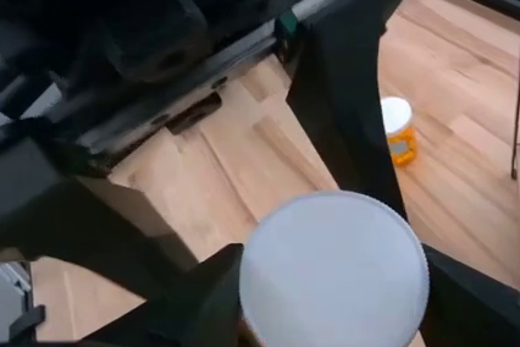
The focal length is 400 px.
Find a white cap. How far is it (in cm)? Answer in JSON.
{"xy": [336, 277], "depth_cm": 9.2}
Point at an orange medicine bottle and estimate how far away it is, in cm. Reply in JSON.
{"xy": [396, 108], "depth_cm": 38.5}
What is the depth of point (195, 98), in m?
0.119
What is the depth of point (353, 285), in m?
0.090
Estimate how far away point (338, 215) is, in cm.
9.9
